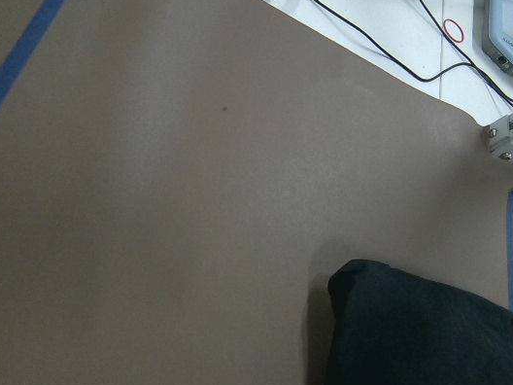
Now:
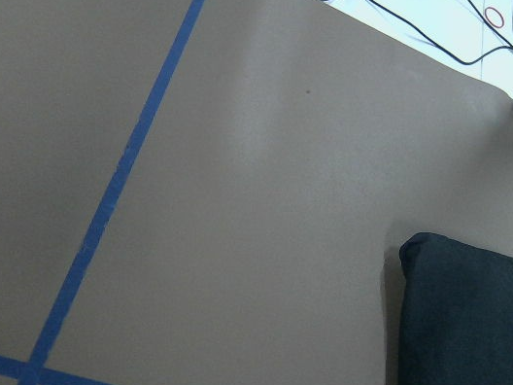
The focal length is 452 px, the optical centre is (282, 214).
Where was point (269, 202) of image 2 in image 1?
[156, 267]
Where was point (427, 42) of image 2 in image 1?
[379, 53]
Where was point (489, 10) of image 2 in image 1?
[448, 22]
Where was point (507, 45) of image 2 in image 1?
[468, 61]
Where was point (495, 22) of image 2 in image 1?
[454, 36]
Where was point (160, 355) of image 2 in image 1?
out of view
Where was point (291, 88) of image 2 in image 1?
[200, 103]
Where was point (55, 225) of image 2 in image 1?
out of view
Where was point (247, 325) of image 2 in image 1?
out of view
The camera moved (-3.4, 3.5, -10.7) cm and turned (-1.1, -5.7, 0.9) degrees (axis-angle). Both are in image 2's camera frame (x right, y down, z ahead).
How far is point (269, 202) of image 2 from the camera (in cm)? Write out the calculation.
In image 1: (156, 267)
Lens distortion: small
With the camera's turn undone = (156, 267) rotated by (1.1, 5.7, -0.9) degrees = (204, 259)
Disparity in x = 204 - 269 = -65 px
Pixels from centre = 204 - 282 = -78 px
Depth = (focal length * move right - pixels from centre * move ahead) / disparity = (452 * (-3.4) - (-78) * (-10.7)) / (-65) = (-1536.8 - 834.6) / (-65) = -2371.4 / (-65) = 36.5 cm
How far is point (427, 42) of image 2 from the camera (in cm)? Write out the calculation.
In image 1: (379, 53)
Lens distortion: small
With the camera's turn undone = (379, 53) rotated by (1.1, 5.7, -0.9) degrees = (425, 37)
Disparity in y = 37 - 42 = -5 px, too small to triangulate
Estimated depth ≈ 66.9 cm
